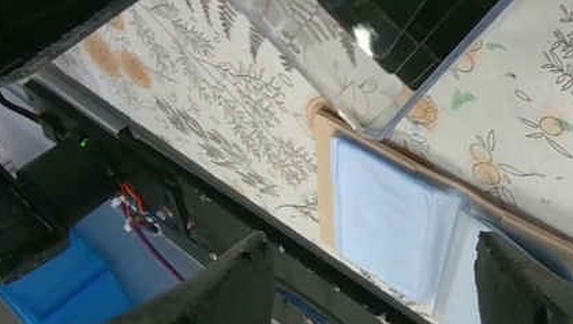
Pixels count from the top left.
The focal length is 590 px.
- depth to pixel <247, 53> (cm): 30.0
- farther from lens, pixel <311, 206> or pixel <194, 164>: pixel <194, 164>
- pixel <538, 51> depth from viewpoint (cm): 18.0
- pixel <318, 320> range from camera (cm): 44.4
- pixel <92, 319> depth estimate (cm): 84.4
